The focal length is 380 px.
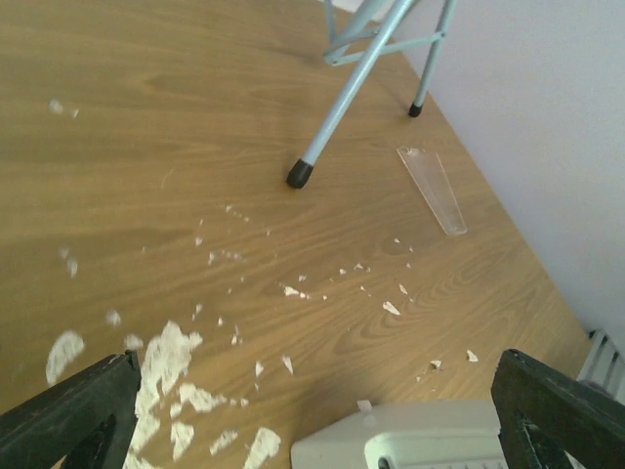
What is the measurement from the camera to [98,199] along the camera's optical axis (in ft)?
0.843

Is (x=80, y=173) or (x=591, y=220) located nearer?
(x=80, y=173)

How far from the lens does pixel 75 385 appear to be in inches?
2.93

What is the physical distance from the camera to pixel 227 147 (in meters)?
0.350

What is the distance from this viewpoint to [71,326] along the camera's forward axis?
0.700 feet

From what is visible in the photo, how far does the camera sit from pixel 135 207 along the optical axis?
0.887ft

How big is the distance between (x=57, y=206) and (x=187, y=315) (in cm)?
10.7

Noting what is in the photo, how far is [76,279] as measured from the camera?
0.226m

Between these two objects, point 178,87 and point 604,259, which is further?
point 604,259

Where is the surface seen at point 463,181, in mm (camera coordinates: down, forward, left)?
(-93, 622, -248)

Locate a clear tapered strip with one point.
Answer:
(432, 189)

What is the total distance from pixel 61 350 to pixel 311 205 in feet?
0.783

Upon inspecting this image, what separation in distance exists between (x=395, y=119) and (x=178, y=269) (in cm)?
43.8

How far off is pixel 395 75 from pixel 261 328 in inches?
21.91

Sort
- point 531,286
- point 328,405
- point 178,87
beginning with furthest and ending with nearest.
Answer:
point 531,286, point 178,87, point 328,405

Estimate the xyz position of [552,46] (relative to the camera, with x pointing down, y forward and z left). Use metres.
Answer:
(-0.315, 0.621, -0.395)

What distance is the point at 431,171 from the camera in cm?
57.1

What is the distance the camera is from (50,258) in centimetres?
22.4
